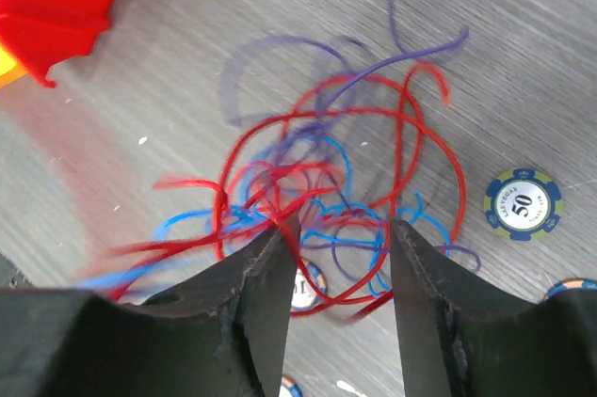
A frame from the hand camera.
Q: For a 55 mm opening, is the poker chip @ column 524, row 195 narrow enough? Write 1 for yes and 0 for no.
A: 1
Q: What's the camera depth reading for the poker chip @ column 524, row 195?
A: 219 mm
